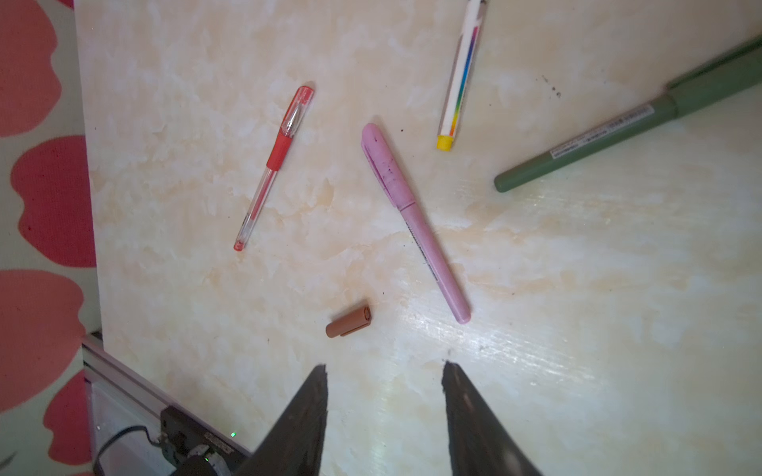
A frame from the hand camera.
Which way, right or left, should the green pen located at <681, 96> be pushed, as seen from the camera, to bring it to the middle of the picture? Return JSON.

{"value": "left"}

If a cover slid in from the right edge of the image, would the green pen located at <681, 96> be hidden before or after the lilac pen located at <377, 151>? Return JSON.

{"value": "before"}

